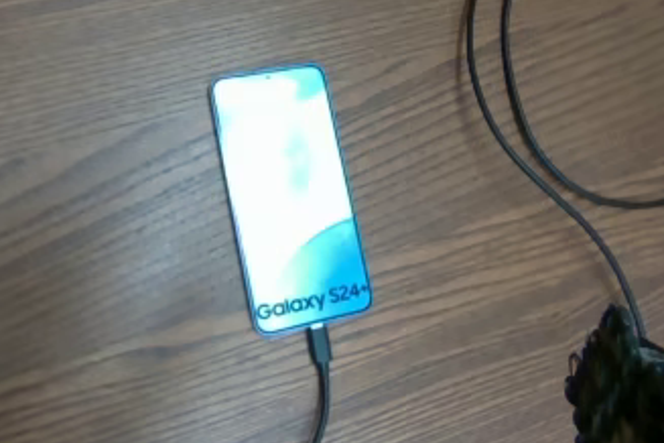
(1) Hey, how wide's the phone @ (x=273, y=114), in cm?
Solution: approx. 7.4 centimetres
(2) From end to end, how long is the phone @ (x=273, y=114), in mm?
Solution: approx. 155 millimetres
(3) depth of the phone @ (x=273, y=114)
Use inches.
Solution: approx. 16.3 inches
